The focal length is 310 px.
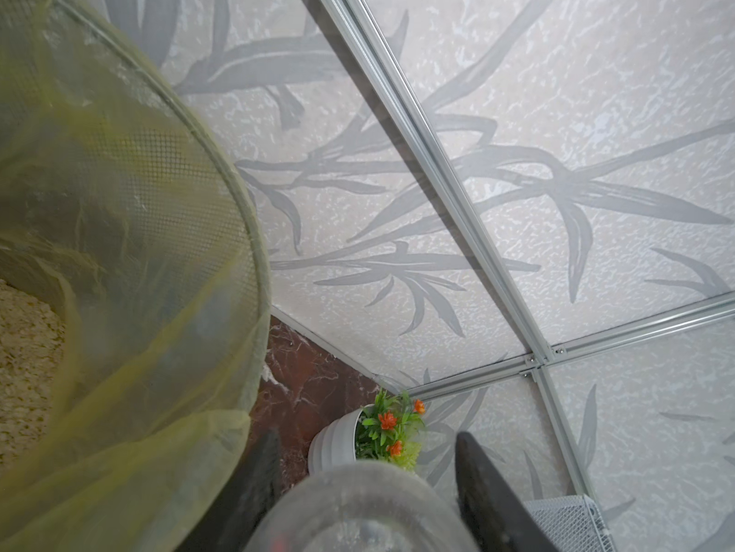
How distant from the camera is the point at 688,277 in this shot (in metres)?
0.545

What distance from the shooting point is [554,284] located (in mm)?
570

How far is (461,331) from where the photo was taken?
68.6 centimetres

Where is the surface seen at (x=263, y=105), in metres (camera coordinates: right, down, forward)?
(-0.120, -0.186, 0.364)

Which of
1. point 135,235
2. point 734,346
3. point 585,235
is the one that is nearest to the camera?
point 135,235

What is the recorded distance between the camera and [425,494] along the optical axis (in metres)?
0.074

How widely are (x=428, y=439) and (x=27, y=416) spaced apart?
754 mm

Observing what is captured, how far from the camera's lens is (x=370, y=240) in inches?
20.03

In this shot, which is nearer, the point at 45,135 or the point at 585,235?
the point at 45,135

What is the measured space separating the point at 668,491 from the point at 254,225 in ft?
2.470

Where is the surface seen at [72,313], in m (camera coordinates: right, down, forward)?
(-0.266, 0.032, 0.287)

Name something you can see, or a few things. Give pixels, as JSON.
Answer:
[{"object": "jar", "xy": [360, 506]}]

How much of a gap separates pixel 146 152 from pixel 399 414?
0.453 meters

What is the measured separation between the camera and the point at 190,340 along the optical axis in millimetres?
205

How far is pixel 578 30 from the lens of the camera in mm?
305

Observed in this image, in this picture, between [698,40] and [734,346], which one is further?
[734,346]

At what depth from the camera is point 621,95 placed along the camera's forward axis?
34.4 cm

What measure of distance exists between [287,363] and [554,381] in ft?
1.933
